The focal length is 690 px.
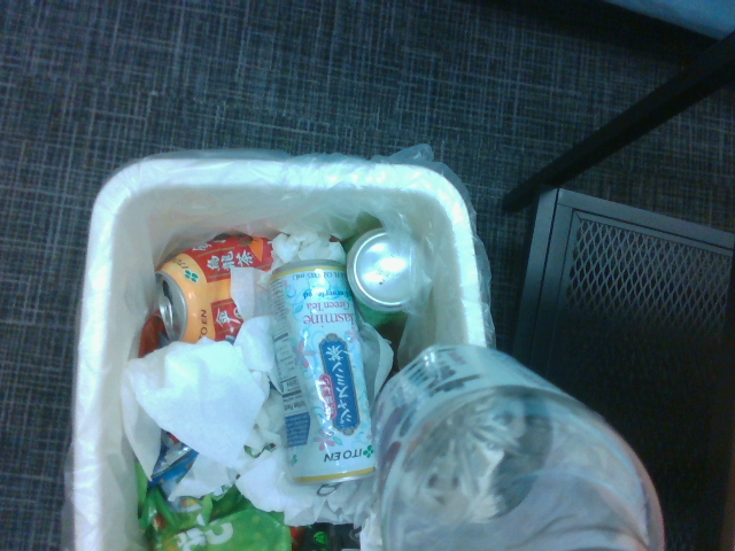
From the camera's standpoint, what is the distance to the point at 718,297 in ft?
2.646

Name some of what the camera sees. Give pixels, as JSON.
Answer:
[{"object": "trash bin", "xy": [100, 242]}]
